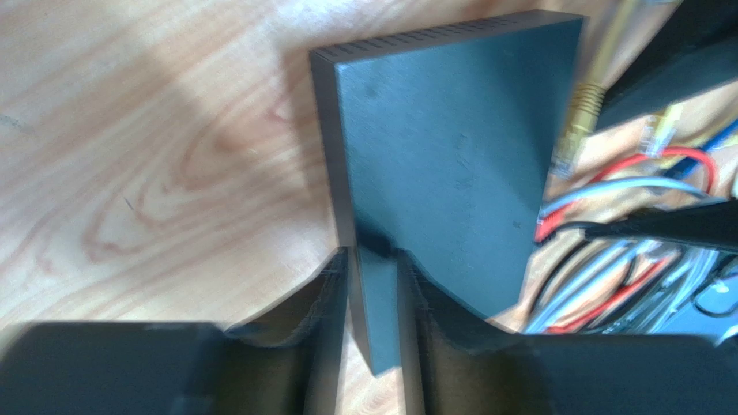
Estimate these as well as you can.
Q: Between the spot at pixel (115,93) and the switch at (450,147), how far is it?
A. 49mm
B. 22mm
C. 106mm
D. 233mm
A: C. 106mm
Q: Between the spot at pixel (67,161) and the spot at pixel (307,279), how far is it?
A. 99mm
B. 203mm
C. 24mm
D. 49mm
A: A. 99mm
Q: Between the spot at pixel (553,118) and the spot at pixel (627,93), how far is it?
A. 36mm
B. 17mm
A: A. 36mm
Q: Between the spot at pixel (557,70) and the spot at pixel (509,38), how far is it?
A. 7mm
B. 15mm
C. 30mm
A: C. 30mm
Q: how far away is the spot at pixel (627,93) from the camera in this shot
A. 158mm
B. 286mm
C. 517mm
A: A. 158mm
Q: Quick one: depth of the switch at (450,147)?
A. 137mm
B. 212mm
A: A. 137mm
